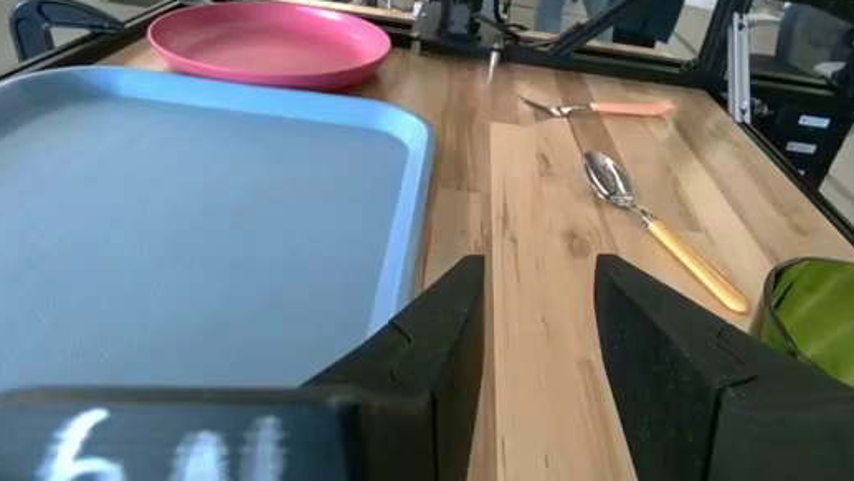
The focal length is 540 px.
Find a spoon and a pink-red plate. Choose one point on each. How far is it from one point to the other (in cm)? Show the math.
Spoon: pixel (610, 177), depth ≈ 47.2 cm
Pink-red plate: pixel (268, 43), depth ≈ 65.9 cm
Gap across the image ≈ 41.9 cm
Depth gap = 65.9 - 47.2 = 18.7 cm
Straight-line distance = √(gap across the image² + depth gap²) = √(41.9² + 18.7²) = 45.9 cm
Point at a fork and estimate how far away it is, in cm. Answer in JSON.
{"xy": [649, 109], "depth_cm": 65.6}
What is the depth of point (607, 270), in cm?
9.7
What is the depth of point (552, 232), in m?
0.41
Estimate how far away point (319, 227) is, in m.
0.37
